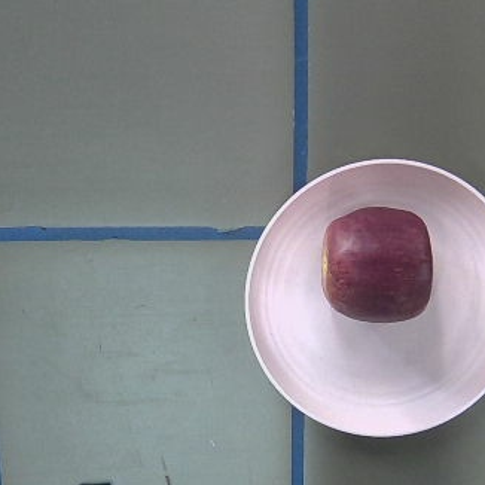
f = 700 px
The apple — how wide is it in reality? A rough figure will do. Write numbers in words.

Seven centimetres

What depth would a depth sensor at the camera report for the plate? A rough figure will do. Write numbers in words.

Fifty-two centimetres

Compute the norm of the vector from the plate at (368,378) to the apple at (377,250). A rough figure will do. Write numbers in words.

Thirteen centimetres

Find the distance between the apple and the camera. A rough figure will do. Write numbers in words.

Forty-three centimetres

